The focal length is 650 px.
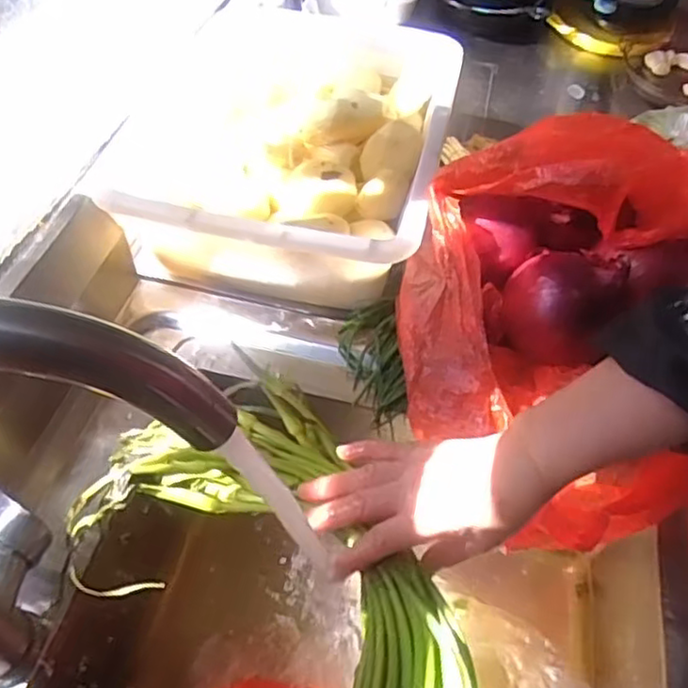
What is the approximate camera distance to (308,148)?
0.645 m

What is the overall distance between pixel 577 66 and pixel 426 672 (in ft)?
2.761

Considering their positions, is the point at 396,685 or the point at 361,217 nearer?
the point at 396,685

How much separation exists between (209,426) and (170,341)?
0.374 meters

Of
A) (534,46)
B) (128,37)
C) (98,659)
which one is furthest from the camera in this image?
(128,37)

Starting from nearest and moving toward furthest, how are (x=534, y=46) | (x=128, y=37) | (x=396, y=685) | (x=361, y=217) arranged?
(x=396, y=685) → (x=361, y=217) → (x=534, y=46) → (x=128, y=37)

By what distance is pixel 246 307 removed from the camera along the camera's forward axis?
0.628m

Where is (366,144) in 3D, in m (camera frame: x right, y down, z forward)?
(0.022, -0.200, 0.634)

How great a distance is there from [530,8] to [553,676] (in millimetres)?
802

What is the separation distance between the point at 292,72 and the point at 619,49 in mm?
462

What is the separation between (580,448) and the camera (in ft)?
1.365

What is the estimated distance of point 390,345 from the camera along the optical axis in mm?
574

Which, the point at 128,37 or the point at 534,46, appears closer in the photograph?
the point at 534,46

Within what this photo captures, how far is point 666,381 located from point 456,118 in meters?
0.552

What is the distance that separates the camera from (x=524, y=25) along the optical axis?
2.884ft

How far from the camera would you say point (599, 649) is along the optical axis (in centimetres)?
61.7

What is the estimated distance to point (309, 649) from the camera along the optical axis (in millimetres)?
630

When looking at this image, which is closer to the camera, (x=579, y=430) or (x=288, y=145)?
(x=579, y=430)

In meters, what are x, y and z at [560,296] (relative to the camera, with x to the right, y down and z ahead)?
(0.175, -0.039, 0.525)

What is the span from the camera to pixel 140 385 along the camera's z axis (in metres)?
0.234

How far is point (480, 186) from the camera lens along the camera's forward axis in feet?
1.796

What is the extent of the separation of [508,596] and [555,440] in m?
0.331

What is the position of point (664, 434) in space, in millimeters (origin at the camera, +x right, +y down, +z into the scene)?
(196, 54, 408)
